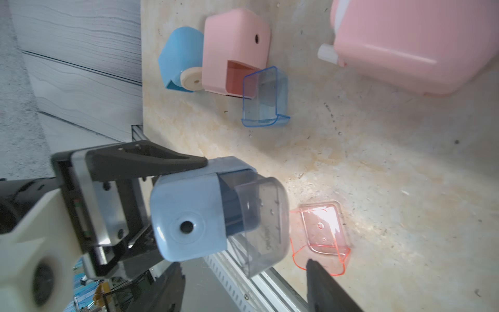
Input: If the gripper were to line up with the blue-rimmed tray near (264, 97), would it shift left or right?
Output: Right for the blue-rimmed tray near (264, 97).
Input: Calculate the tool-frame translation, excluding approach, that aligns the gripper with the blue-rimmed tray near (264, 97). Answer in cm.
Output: You'd move 2.2 centimetres right and 6.1 centimetres up.
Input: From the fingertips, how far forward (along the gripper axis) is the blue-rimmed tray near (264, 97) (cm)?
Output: I'd say 17.3 centimetres.
